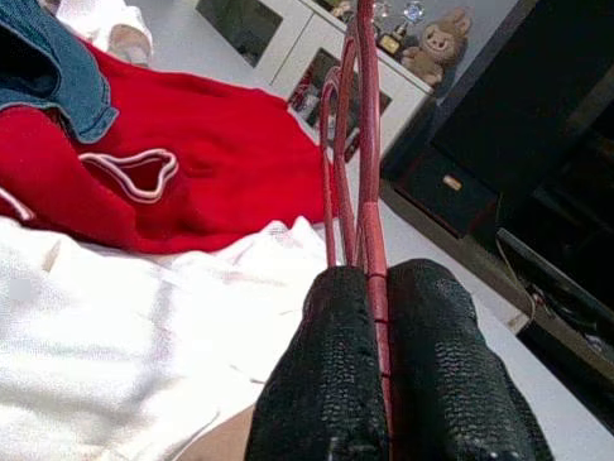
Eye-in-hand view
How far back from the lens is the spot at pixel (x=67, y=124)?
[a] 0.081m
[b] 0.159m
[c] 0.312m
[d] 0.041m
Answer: c
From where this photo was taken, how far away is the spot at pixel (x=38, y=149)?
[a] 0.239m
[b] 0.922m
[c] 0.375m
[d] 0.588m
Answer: a
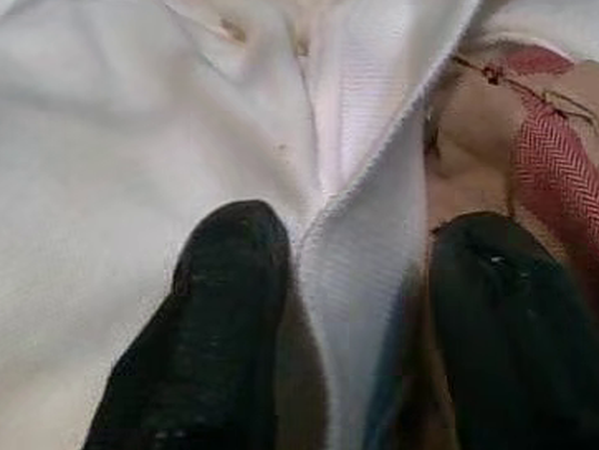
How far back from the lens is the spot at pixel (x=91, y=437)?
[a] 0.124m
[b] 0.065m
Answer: b
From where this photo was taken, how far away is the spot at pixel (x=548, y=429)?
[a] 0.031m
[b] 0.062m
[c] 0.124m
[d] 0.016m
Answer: b
